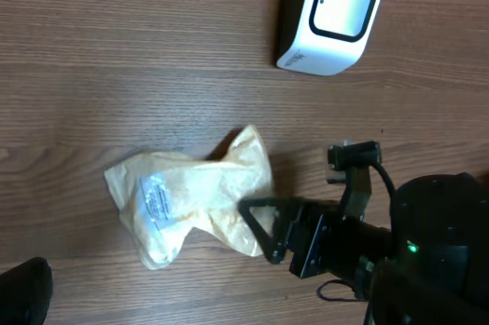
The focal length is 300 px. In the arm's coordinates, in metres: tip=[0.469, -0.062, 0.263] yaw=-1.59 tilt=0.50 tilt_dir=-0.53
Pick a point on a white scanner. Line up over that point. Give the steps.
White scanner: pixel (324, 24)
Going straight down, the gripper lands at: (148, 194)
Gap right in the picture ≈ 0.180 m
Gap up in the picture ≈ 0.184 m
Picture right, in the arm's axes = (cos(yaw), sin(yaw)) = (cos(-1.59), sin(-1.59)) = (-0.019, -1.000)
Picture up, in the arm's axes = (-sin(yaw), cos(yaw)) = (1.000, -0.019)
Move = gap right * picture right + gap up * picture up = 0.180 * (-0.019, -1.000) + 0.184 * (1.000, -0.019) = (0.181, -0.183) m
Target = tip + move = (0.469, -0.062) + (0.181, -0.183) = (0.650, -0.245) m
Distance to move = sqrt(0.181^2 + (-0.183)^2) = 0.257 m
Already lined up (within 0.02 m)? 0.257 >= 0.02, so no
